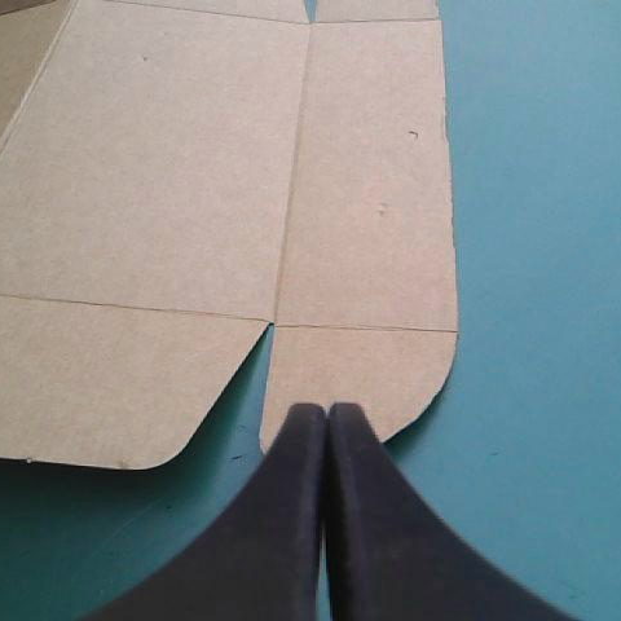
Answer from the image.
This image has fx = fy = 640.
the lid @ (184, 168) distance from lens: 41.6 centimetres
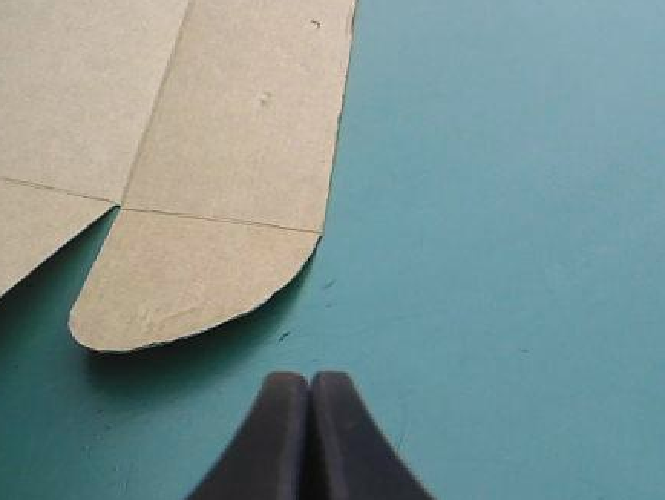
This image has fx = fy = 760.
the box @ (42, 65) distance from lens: 42.1 centimetres
